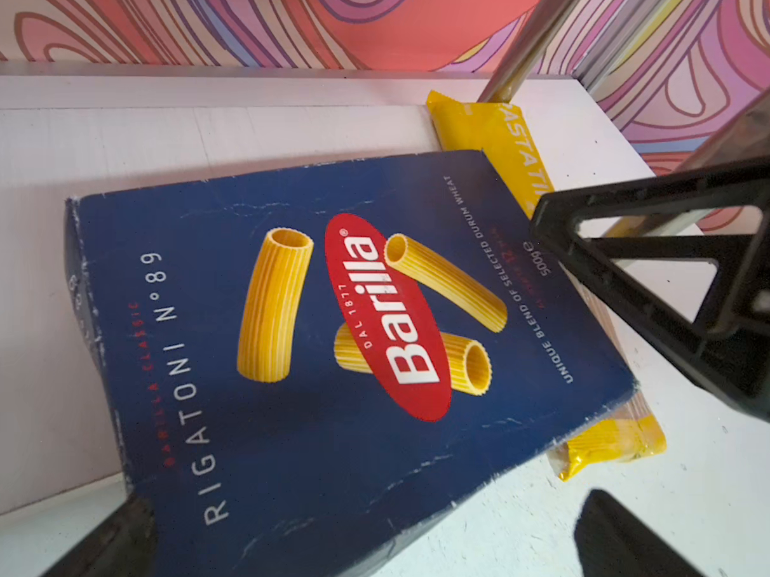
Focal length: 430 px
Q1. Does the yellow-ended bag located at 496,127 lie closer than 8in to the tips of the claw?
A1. no

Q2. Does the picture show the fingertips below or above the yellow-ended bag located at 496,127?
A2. below

